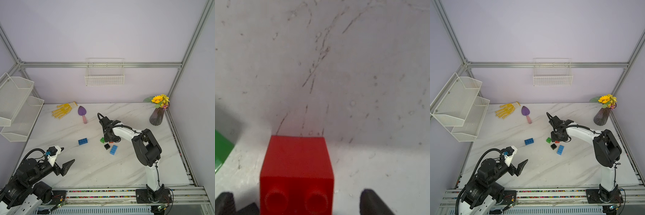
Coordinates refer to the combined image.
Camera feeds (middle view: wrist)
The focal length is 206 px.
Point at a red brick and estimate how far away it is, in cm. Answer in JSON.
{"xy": [296, 192], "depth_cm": 8.7}
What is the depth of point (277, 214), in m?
0.09
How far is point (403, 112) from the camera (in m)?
0.12
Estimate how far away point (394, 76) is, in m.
0.12
